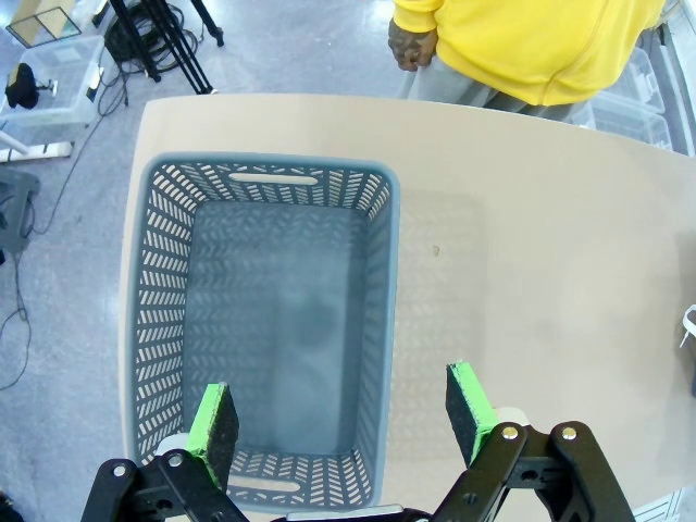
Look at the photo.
Prompt: What is the depth value of the point at (42, 334)?
Response: Approximately 1.248 m

Prompt: depth check: the point at (134, 494) beyond the table at (522, 283)? Yes or no?
Response: No

Prompt: Need to know if the point at (471, 493) is further from the camera than the point at (546, 166). Yes or no?
Response: No

Prompt: What's the camera depth reading for the point at (359, 147)?
Response: Approximately 0.449 m

Prompt: How far away does the point at (393, 135) sit from the point where this was shot?
Response: Approximately 0.453 m

Prompt: If I'm looking through this camera, how far away is the point at (569, 156)?
Response: Approximately 0.464 m

